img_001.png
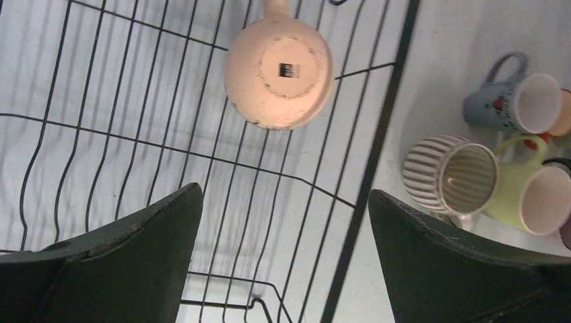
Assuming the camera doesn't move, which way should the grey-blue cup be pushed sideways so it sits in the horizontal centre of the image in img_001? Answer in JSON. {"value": "left"}
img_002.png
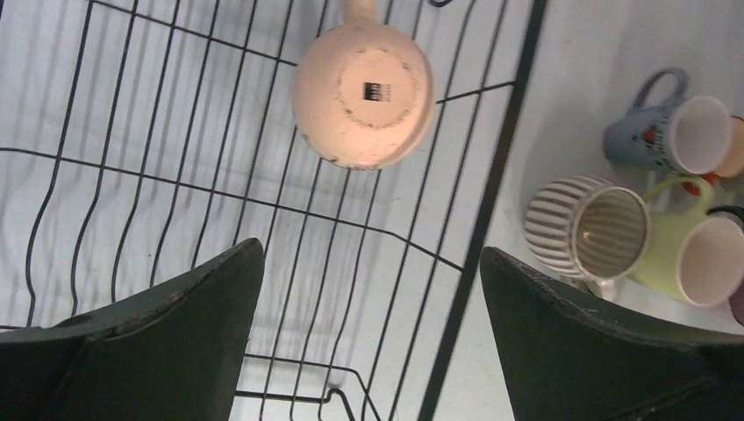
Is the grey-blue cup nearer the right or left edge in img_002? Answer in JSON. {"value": "right"}
